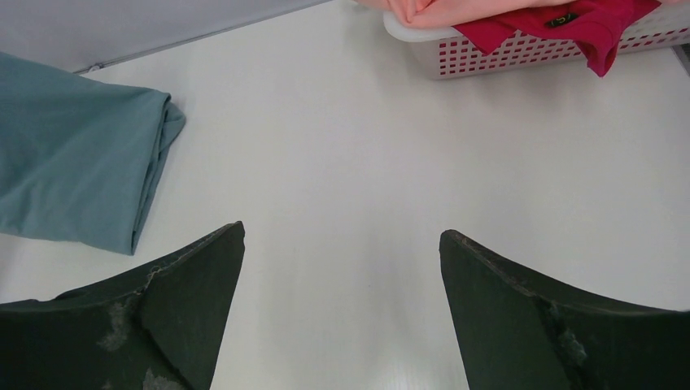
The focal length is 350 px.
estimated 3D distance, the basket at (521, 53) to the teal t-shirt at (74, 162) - 22.3 inches
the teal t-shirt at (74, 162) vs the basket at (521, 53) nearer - the basket
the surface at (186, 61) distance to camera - 22.6 inches
